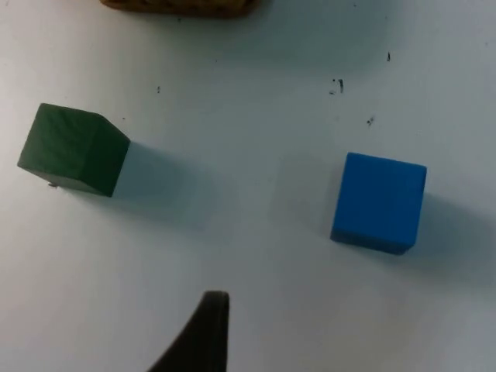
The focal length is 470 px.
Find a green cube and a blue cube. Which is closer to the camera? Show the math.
Green cube: at (72, 149), depth ≈ 32.8 cm
Blue cube: at (379, 201), depth ≈ 28.7 cm
Depths: 28.7 < 32.8
Answer: blue cube
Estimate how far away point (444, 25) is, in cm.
36.5
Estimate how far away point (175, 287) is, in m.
0.344
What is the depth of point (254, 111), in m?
0.371
